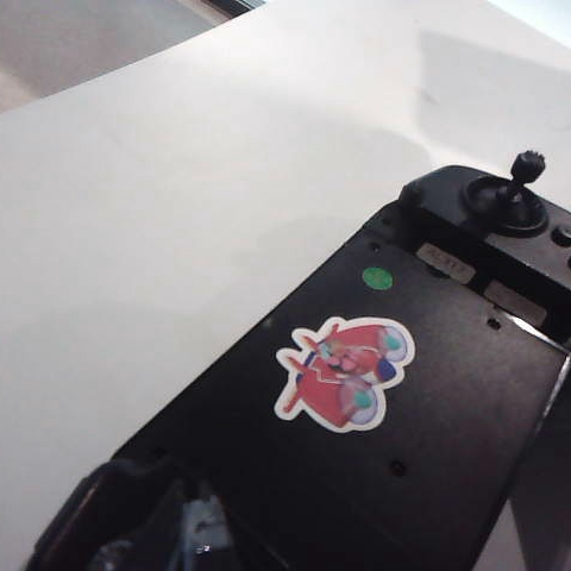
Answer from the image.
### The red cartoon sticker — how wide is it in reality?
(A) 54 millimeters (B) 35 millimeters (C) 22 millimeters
B

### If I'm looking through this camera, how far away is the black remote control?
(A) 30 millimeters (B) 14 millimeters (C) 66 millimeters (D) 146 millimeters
D

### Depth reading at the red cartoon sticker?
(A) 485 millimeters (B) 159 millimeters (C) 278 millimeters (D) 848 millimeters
B

